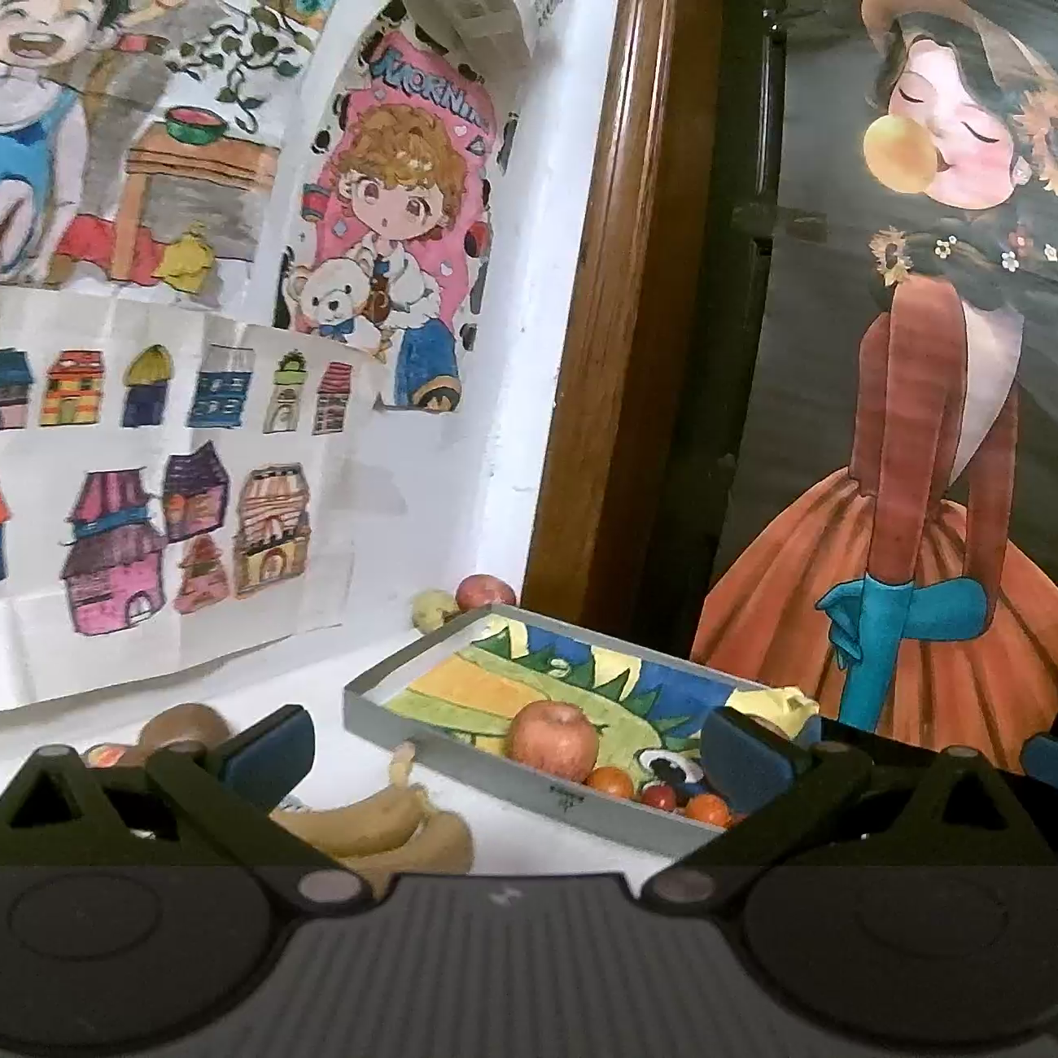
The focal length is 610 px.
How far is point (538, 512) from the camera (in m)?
0.693
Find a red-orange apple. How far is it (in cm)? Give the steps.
Pixel: (548, 736)
Opposite edges: (511, 722), (598, 751)
Apparent size = sqrt((598 - 511)**2 + (751 - 722)**2) = 92 px
Real size ~ 6.2 cm
Depth = focal length * real size / apparent size = 610 * 6.2 / 92 = 41.1 cm
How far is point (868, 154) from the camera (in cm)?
58.5
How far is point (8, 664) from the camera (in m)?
0.281
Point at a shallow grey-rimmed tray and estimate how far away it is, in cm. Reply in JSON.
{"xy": [621, 820], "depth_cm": 35.4}
